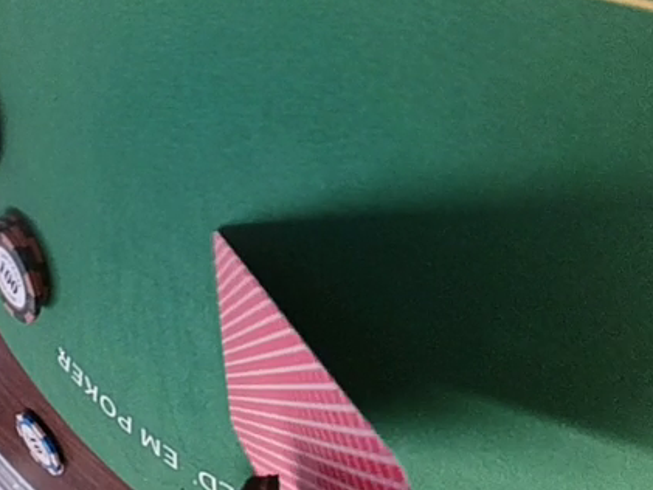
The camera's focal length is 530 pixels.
Point <56, 419> lies at roughly 24 cm from the camera.
Point <435, 400> appears at a camera distance of 11 cm.
The distance separating point <92, 138> and point <245, 241> is roughly 6 cm.
Measured from the camera, point <92, 138> is 14 cm away.
